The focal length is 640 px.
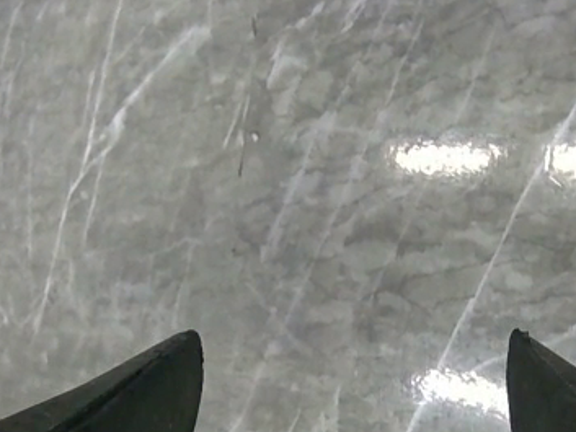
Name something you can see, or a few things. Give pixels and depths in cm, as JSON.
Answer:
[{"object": "marble floor", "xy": [376, 144], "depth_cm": 26.7}]

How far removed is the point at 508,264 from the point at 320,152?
0.103m

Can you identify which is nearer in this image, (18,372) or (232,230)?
(232,230)

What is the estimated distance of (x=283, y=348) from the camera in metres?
0.296

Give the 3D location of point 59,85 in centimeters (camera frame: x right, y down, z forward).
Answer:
(-15.0, -8.5, 45.6)

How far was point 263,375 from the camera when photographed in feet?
0.998

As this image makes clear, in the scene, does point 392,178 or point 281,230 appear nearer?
point 392,178

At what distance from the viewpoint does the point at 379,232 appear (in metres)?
0.262

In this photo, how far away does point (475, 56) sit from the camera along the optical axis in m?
0.237

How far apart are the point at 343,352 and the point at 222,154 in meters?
0.123

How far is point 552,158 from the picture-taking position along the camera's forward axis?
213mm

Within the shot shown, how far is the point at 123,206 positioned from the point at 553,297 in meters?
0.266

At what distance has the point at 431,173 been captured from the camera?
0.247 meters

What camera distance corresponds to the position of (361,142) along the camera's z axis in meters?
0.273

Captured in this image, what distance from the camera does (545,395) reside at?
10.5cm

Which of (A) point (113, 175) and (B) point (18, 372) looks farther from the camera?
(B) point (18, 372)

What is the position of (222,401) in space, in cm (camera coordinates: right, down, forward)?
(-3.3, 9.4, 32.4)

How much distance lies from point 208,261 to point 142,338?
72 mm
